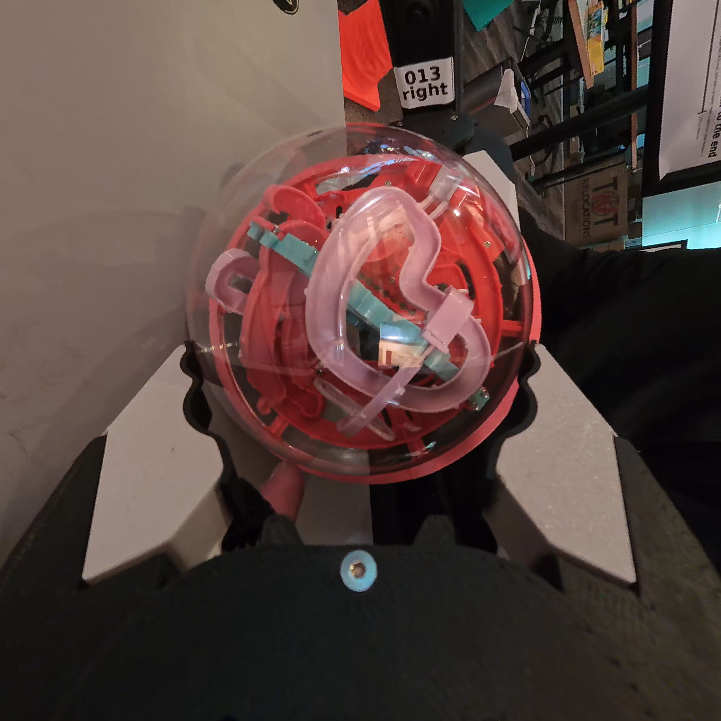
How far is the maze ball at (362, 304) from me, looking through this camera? About 0.099 metres.
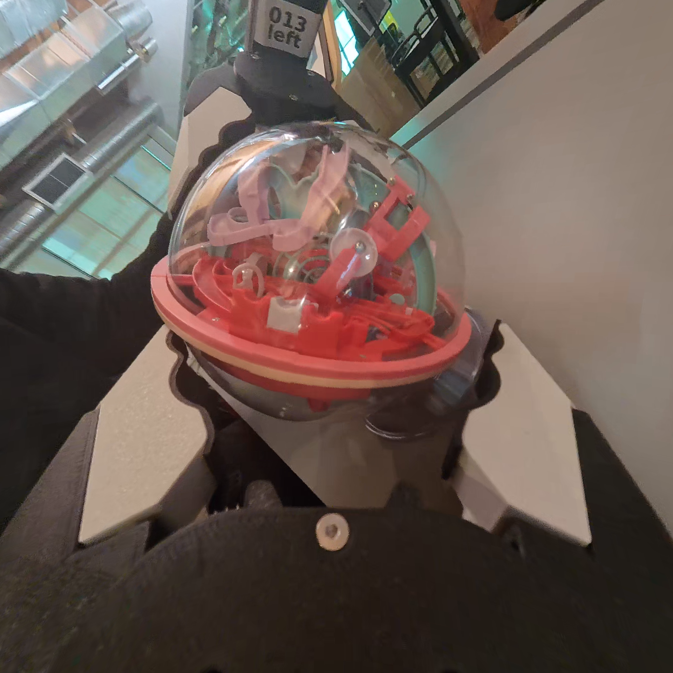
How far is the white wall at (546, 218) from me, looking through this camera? About 0.193 metres.
